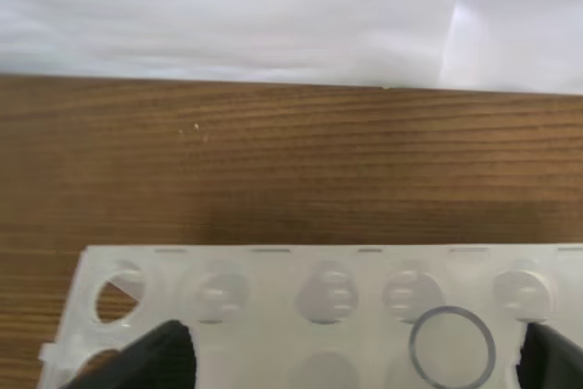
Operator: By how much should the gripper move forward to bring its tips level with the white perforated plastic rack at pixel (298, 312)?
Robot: About 3.0 centimetres.
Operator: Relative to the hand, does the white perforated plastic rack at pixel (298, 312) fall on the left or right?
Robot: Pretty sure it's left.
